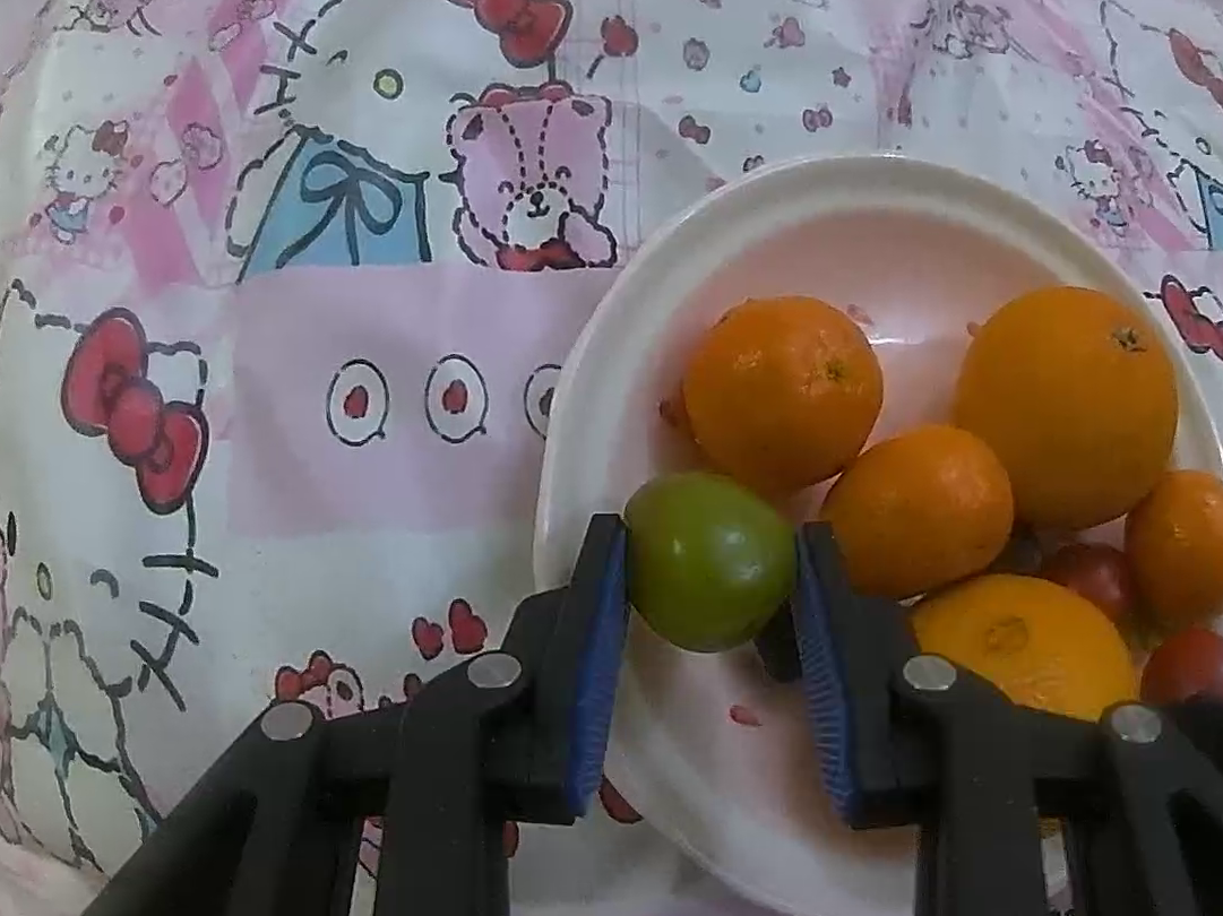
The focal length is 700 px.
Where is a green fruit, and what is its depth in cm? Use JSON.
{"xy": [712, 575], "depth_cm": 10.7}
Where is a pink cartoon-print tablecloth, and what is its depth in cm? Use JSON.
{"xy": [431, 361], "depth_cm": 14.4}
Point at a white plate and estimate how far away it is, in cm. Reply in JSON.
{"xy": [818, 838], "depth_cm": 12.2}
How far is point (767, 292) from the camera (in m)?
0.17
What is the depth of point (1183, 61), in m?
0.26
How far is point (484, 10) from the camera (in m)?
0.18
